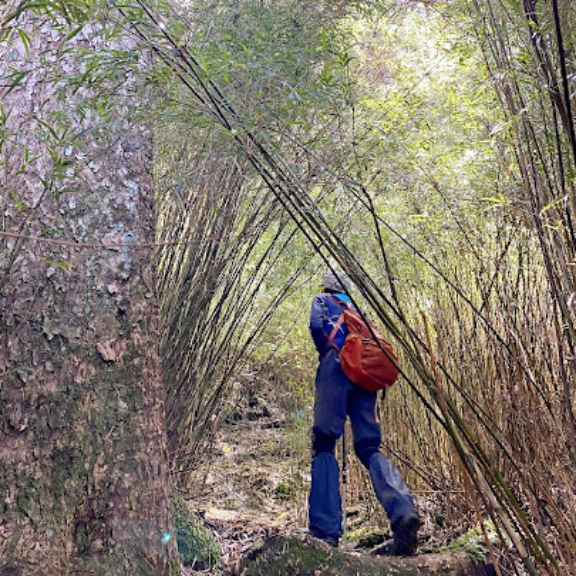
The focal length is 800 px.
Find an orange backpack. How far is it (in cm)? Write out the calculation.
Location: (364, 352)
Endpoints: (333, 297), (386, 387)
Apparent size = √((386 − 333)² + (387 − 297)²) = 104 px
Actual size ≈ 58.3 cm
Depth = focal length × actual size / apparent size = 800 × 58.3 / 104 = 448.5 cm
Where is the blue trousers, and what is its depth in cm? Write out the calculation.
Location: (363, 443)
Endpoints: (332, 350), (340, 535)
Apparent size = √((340 − 332)² + (535 − 350)²) = 185 px
Actual size ≈ 104.6 cm
Depth = focal length × actual size / apparent size = 800 × 104.6 / 185 = 452.3 cm
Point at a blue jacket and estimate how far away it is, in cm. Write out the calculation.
Location: (326, 322)
Endpoints: (323, 356), (326, 295)
Apparent size = √((326 − 323)² + (356 − 295)²) = 61 px
Actual size ≈ 36.5 cm
Depth = focal length × actual size / apparent size = 800 × 36.5 / 61 = 478.7 cm
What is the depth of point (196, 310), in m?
4.38
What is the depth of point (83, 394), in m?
3.54
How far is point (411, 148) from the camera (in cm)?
444.8
